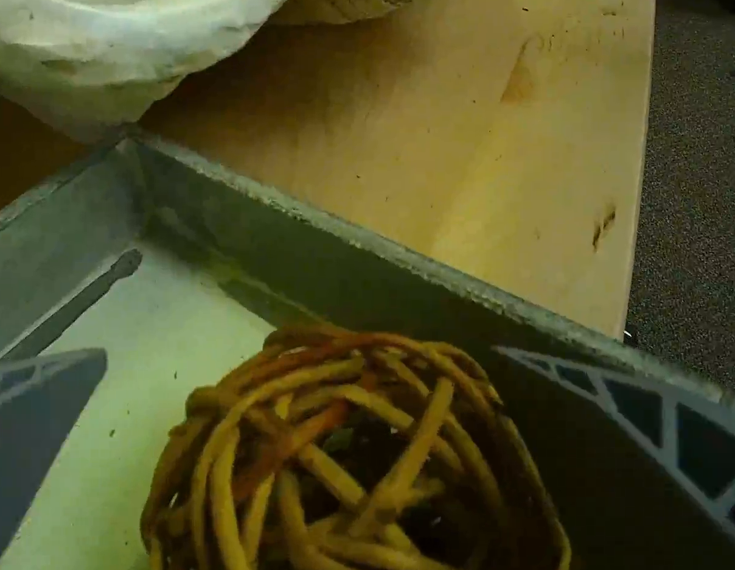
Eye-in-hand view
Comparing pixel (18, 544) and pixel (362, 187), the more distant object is pixel (362, 187).
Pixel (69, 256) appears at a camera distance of 20.1 centimetres.
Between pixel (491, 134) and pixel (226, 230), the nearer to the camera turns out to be pixel (226, 230).
